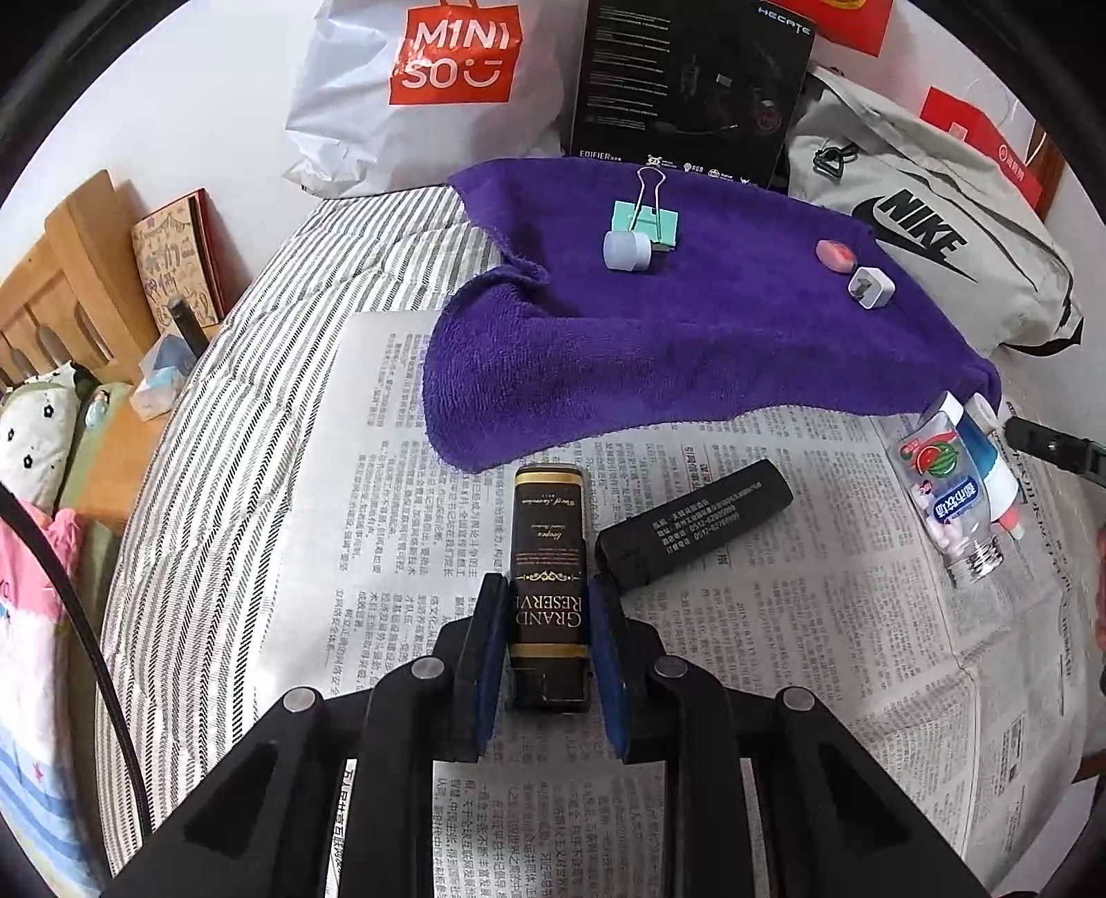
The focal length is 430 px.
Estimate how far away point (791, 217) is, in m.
0.264
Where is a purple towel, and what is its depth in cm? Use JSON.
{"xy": [692, 332], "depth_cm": 13.9}
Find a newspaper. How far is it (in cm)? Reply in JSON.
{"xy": [388, 484], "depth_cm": 13.9}
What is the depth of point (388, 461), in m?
0.144
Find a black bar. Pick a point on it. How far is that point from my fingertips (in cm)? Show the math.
Where the fingertips would meet: at (546, 590), depth ≈ 13.1 cm
Black bar: at (695, 526), depth ≈ 13.0 cm
Forward = object depth − fingertip depth = 13.0 − 13.1 = -0.1 cm
Right of the fingertips ≈ 4.8 cm
Down from the fingertips ≈ -2.0 cm
Distance = √(forward² + right² + down²) = √((-0.1)² + 4.8² + (-2.0)²) = 5.2 cm
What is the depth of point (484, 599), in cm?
10.2
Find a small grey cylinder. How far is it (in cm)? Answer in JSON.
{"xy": [628, 251], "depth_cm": 19.6}
